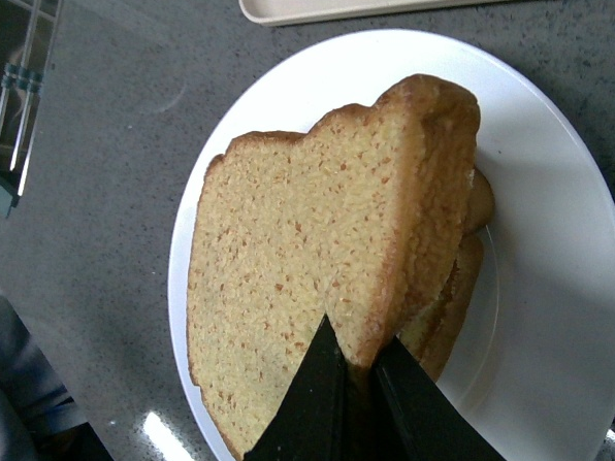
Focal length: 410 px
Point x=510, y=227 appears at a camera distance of 149 mm.
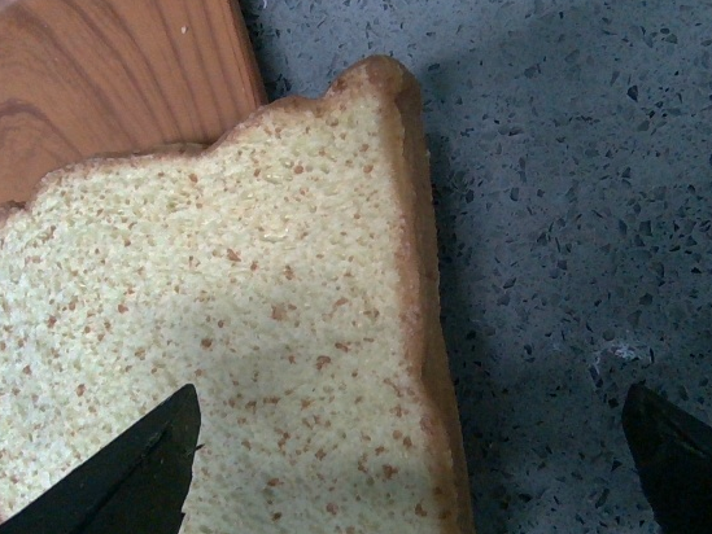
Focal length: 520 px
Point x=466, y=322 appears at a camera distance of 123 mm.
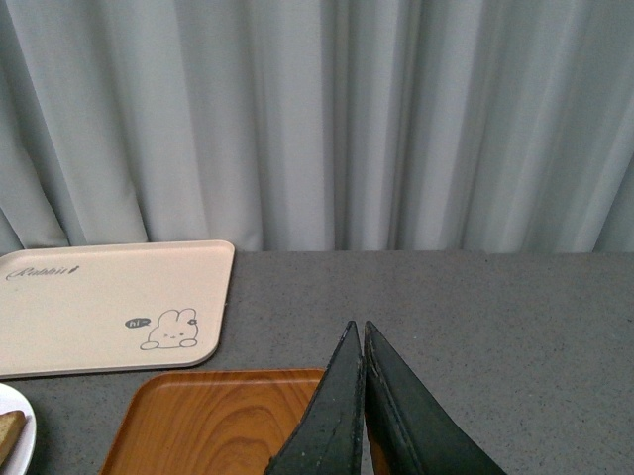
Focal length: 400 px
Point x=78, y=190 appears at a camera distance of 592 mm.
